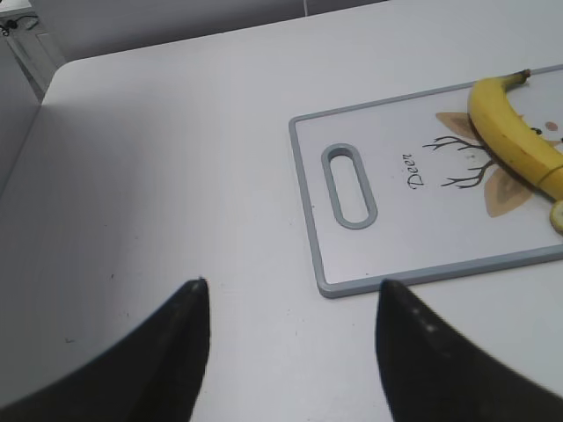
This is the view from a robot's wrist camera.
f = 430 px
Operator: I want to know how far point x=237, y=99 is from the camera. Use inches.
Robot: 20.6 in
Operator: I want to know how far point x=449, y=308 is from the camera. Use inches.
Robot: 12.9 in
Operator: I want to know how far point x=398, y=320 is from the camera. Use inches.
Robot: 3.9 in
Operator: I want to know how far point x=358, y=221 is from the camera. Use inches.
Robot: 15.0 in
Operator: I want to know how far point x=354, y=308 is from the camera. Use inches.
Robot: 13.4 in
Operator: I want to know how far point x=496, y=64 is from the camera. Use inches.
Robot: 19.3 in
